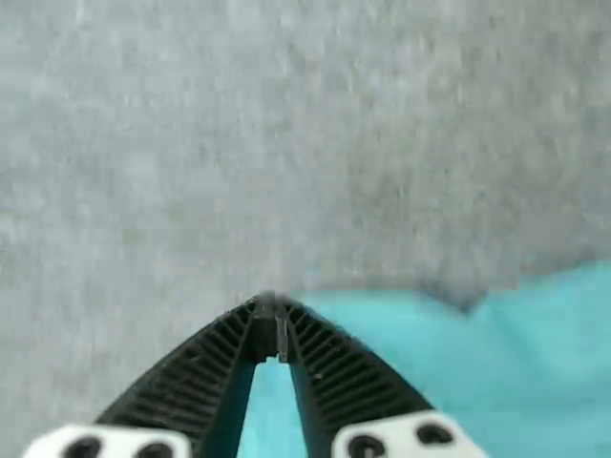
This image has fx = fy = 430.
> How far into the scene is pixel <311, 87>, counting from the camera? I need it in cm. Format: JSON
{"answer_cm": 15.4}
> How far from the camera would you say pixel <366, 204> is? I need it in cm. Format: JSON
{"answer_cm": 16.5}
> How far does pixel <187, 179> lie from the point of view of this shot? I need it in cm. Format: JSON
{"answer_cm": 16.4}
